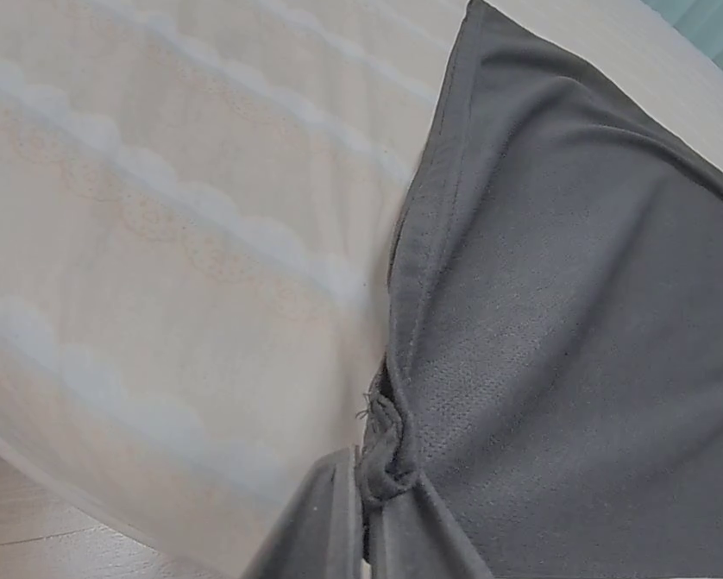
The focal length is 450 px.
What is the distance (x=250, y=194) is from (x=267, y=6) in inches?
6.08

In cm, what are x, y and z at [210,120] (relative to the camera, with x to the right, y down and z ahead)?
(-6.9, -7.5, 18.6)

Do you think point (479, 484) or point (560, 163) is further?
point (560, 163)

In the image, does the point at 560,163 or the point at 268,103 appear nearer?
the point at 268,103

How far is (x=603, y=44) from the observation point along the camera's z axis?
0.505 meters

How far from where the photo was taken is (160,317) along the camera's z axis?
0.143 metres

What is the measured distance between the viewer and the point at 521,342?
0.184 m

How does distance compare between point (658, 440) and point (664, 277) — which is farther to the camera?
point (664, 277)

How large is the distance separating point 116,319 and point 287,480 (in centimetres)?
7.6

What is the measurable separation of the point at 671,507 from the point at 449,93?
10.32 inches

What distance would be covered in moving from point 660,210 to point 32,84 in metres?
0.396

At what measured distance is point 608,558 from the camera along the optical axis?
16.0 cm

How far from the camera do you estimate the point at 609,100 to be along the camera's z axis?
34.8cm

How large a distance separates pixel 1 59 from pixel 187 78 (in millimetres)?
90

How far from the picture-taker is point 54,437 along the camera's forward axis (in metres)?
0.136

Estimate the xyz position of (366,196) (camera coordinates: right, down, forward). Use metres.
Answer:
(0.002, -0.042, 0.202)

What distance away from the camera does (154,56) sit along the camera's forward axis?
18.9 centimetres

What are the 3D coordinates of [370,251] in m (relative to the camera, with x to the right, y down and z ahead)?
(0.004, -0.016, 0.187)

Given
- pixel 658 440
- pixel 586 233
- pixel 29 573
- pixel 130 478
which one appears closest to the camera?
pixel 130 478

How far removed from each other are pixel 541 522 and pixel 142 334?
6.28 inches

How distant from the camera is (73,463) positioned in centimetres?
14.1

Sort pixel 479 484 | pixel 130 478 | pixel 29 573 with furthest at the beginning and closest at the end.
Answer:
pixel 29 573 > pixel 479 484 > pixel 130 478

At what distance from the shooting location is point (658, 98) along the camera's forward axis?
0.481m
